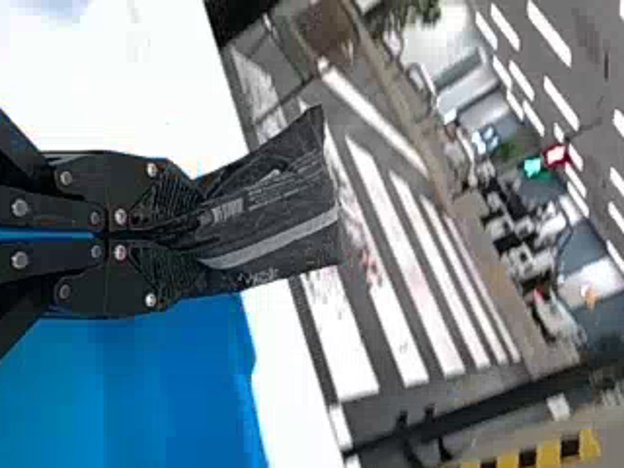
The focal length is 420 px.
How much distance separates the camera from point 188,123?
1.679 feet

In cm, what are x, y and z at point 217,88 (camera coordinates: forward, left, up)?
(61.8, 13.6, 21.0)

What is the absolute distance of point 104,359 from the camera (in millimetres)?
292

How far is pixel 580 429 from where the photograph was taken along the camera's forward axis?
70.98 inches

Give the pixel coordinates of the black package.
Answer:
[275,205]

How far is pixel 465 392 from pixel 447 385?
319 mm

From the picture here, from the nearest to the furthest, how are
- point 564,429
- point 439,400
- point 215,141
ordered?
point 215,141 < point 564,429 < point 439,400

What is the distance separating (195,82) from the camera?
57.6 cm

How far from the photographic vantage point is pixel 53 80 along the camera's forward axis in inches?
14.89

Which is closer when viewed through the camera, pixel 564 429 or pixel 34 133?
pixel 34 133

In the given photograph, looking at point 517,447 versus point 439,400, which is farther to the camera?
point 439,400

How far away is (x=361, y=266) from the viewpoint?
272.4cm

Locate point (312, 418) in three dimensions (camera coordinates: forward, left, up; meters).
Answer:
(0.428, -0.001, -0.186)

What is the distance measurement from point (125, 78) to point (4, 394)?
0.339 m

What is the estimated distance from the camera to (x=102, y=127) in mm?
397

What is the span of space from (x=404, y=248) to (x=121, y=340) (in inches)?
135.93

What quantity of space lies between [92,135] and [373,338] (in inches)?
84.81

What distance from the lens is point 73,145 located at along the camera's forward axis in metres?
0.360
